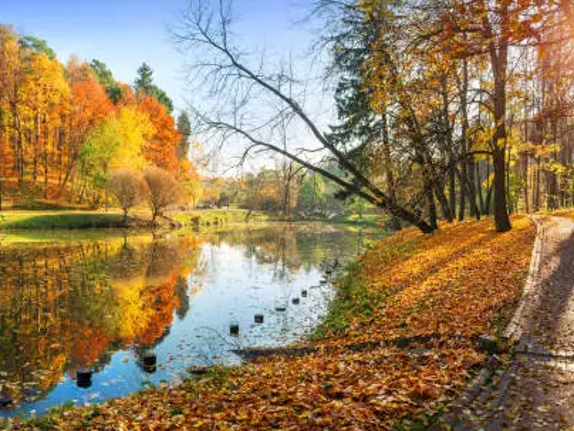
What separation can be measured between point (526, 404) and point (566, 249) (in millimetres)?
10099

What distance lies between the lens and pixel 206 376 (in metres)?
8.49

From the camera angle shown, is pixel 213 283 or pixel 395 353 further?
pixel 213 283

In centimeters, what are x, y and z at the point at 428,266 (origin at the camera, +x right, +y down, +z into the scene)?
(428, 157, 1470)

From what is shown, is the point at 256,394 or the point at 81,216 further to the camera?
the point at 81,216

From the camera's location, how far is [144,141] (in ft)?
184

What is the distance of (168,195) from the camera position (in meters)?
46.6

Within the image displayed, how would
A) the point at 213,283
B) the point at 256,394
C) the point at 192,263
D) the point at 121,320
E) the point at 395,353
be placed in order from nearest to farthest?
the point at 256,394 < the point at 395,353 < the point at 121,320 < the point at 213,283 < the point at 192,263

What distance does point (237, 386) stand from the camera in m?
7.17

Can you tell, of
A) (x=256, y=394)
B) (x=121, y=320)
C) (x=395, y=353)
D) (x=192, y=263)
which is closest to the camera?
(x=256, y=394)

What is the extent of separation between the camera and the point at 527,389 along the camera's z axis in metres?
5.88

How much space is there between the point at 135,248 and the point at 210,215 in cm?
3060

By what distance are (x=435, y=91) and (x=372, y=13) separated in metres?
7.17

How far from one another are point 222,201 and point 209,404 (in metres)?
70.9

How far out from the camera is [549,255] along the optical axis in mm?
13374

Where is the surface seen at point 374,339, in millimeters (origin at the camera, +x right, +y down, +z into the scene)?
(1655, 2378, 9139)

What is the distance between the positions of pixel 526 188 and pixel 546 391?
36.0 m

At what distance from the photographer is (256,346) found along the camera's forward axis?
1106 centimetres

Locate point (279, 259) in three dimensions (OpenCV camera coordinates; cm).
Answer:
(-51, 258, 2729)

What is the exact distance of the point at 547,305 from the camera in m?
9.18

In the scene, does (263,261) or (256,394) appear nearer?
(256,394)

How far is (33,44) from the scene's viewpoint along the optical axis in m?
60.4

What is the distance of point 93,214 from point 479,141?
133ft
